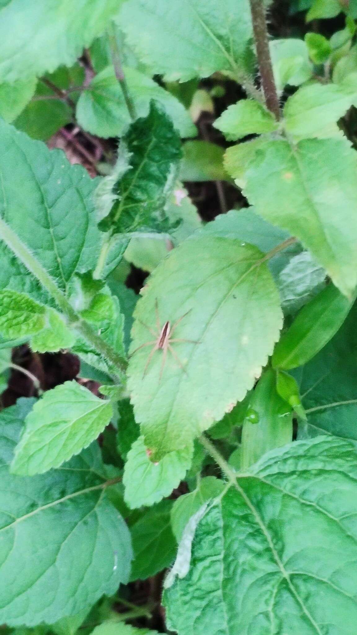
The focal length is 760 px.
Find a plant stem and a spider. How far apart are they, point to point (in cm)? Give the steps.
Plant stem: at (121, 73), depth ≈ 30.9 cm
Spider: at (163, 341), depth ≈ 23.0 cm
Offset across the image ≈ 10.8 cm
Depth offset = 30.9 − 23.0 = 7.9 cm
Straight-line distance = √(offset across the image² + depth offset²) = √(10.8² + 7.9²) = 13.4 cm
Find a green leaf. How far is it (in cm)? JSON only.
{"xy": [208, 339], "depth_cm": 23.1}
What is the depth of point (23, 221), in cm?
27.0
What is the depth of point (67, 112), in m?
0.369
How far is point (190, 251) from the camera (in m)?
0.239
